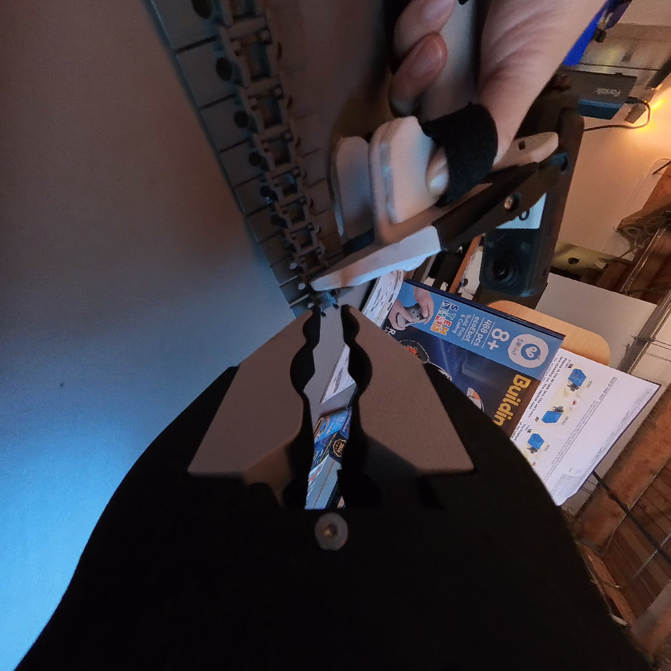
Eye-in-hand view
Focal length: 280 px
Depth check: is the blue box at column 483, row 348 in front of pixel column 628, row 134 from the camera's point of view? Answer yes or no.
Yes.
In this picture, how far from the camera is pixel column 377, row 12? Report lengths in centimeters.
13.3
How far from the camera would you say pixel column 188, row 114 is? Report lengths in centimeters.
8.1
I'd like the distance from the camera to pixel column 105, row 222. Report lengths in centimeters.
7.5
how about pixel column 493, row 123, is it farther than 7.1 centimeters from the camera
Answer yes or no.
Yes.
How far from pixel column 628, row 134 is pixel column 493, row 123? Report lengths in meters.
6.757
